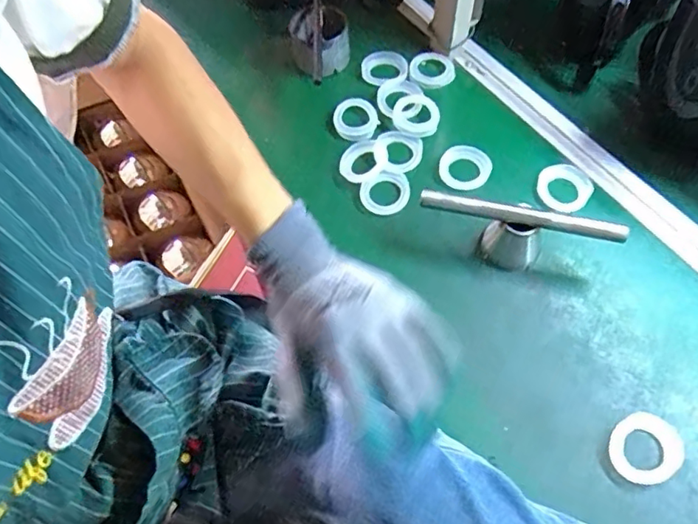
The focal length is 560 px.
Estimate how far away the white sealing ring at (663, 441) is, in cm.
49.9
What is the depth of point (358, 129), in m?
0.688
